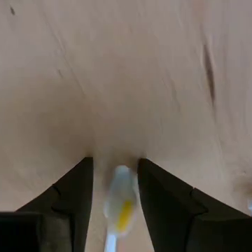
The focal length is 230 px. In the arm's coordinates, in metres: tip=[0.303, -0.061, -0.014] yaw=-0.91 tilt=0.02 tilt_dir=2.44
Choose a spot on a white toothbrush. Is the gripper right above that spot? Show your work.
White toothbrush: at (120, 199)
Spot straight below the gripper: (114, 167)
Error right in the picture ≈ 0.004 m
Error up in the picture ≈ -0.018 m
Picture right, in the arm's axes = (cos(yaw), sin(yaw)) = (cos(-0.91), sin(-0.91)) = (0.614, -0.790)
Picture up, in the arm's axes = (-sin(yaw), cos(yaw)) = (0.790, 0.614)
Move = error right * picture right + error up * picture up = 0.004 * (0.614, -0.790) + (-0.018) * (0.790, 0.614) = (-0.012, -0.014) m
Goal = tip + move = (0.303, -0.061) + (-0.012, -0.014) = (0.291, -0.075) m
Distance to move = sqrt((-0.012)^2 + (-0.014)^2) = 0.018 m
Lined up (within 0.02 m)? 0.018 < 0.02, so yes
